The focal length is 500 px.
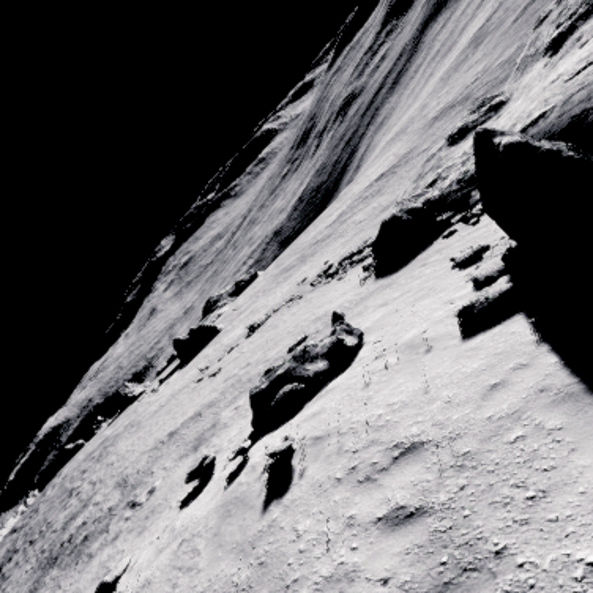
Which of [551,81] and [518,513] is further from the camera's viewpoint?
[551,81]

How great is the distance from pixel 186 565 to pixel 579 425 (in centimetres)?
633

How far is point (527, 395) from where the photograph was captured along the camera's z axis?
18.7ft

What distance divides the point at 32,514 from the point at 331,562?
193 feet

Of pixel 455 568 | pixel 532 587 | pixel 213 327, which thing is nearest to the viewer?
pixel 532 587

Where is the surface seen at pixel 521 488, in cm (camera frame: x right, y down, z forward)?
(216, 185, 460)

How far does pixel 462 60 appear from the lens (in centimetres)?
6668

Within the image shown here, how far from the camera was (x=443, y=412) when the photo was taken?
6.50 metres

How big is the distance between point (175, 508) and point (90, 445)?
45.9m

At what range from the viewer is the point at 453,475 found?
533 centimetres

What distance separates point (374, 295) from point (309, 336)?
3.20 metres

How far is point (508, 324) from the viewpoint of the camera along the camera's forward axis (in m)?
7.60

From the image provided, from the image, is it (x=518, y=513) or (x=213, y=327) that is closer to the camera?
(x=518, y=513)

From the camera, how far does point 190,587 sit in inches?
288

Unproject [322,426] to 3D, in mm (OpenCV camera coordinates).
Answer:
(467, 2265, 8528)

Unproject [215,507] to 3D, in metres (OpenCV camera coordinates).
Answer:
(-1.42, 3.78, 8.85)

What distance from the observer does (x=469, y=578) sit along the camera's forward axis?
4129 mm

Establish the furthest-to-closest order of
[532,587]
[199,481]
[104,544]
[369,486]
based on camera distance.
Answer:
[104,544] → [199,481] → [369,486] → [532,587]

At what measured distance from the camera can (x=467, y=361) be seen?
24.0ft

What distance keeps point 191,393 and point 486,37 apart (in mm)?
57903

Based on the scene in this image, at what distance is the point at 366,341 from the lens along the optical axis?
12283mm

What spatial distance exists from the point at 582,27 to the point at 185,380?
34.6 metres

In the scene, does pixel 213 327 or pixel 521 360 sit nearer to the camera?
pixel 521 360
